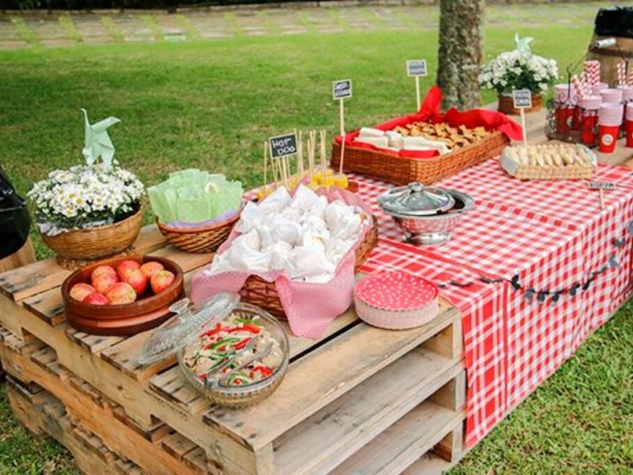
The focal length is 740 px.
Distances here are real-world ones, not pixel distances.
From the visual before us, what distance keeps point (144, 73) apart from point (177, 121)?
3.20 meters

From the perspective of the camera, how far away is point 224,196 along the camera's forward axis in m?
3.06

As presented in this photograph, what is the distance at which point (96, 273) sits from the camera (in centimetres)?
268

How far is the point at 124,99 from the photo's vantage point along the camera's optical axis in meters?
9.18

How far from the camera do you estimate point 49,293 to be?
2830 millimetres

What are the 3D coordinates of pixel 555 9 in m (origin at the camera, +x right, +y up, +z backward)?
(5.65, 5.39, -17.41)

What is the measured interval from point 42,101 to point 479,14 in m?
5.37

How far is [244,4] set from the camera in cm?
1747

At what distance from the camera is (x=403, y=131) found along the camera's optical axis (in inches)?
166

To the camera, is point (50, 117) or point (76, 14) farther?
point (76, 14)

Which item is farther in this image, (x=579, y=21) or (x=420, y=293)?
(x=579, y=21)

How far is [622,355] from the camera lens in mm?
3500

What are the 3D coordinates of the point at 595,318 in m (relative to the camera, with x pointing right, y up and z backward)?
(1.37, -0.40, -3.60)

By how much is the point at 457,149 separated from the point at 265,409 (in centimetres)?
225

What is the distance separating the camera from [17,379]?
10.2 feet

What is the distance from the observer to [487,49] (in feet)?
39.8

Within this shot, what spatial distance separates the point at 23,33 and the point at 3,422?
12673 millimetres

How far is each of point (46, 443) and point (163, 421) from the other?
1.03 metres

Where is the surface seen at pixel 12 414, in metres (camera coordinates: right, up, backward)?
(-1.34, -0.77, -3.27)

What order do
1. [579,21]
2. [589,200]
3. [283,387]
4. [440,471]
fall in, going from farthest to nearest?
1. [579,21]
2. [589,200]
3. [440,471]
4. [283,387]

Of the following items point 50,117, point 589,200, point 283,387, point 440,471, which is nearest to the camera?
point 283,387

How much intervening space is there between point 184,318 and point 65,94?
7.80m

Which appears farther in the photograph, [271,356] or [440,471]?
[440,471]
